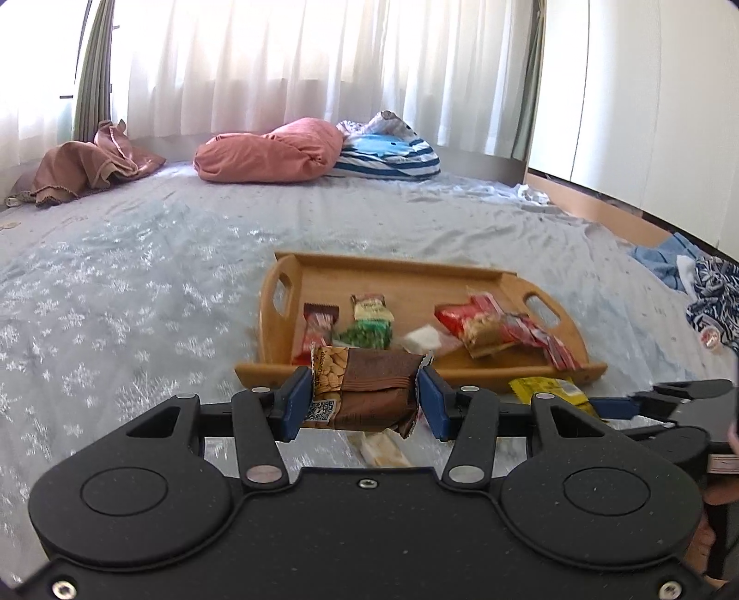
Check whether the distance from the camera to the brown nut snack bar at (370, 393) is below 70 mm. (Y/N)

N

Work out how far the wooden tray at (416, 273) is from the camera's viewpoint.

around 502 mm

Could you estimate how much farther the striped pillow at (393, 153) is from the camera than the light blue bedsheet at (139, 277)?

around 912 mm

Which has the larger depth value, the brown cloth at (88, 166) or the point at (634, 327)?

the brown cloth at (88, 166)

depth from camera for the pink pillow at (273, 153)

around 1009 mm

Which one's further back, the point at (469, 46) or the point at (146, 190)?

the point at (469, 46)

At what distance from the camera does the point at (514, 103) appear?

around 1606 mm

